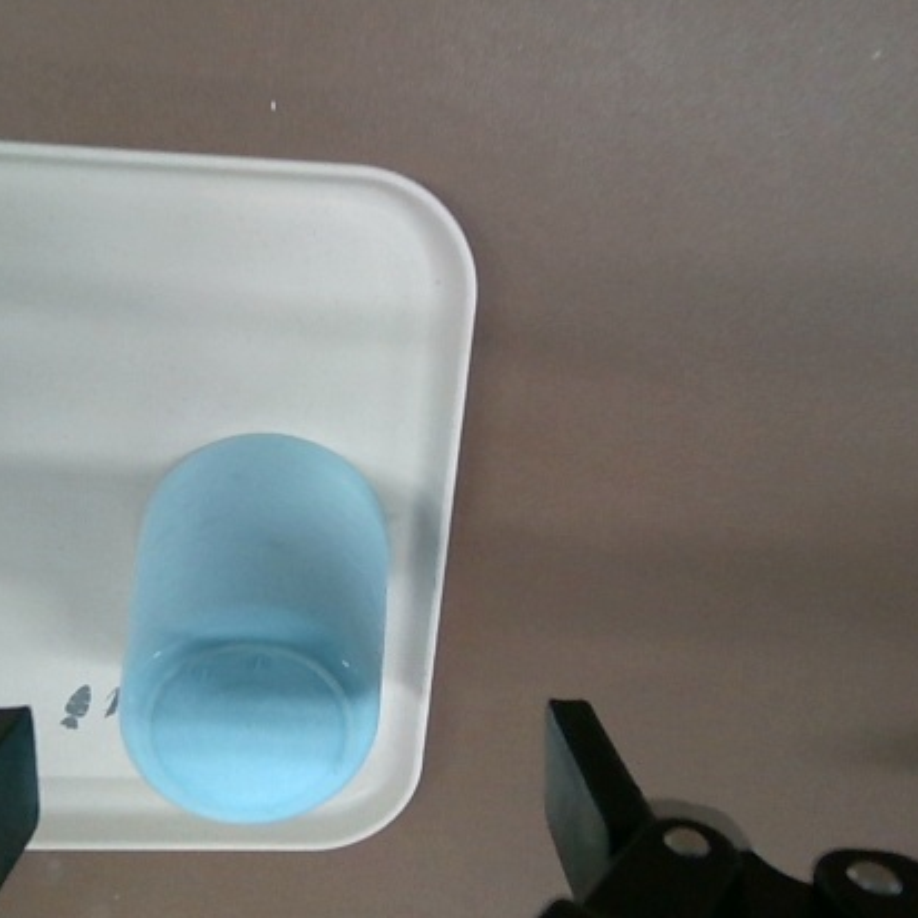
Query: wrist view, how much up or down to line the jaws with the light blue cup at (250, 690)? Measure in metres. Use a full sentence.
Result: Seen from the wrist camera, the light blue cup at (250, 690) sits off the gripper axis vertically, at 0.003 m up.
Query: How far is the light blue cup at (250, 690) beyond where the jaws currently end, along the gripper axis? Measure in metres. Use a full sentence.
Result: Moving straight along its axis, the tool tip reaches the level of the light blue cup at (250, 690) after 0.007 m.
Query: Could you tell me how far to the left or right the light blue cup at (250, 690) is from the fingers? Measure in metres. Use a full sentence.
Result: Centering the tool tip on the light blue cup at (250, 690) calls for a sideways translation of 0.009 m to the left.
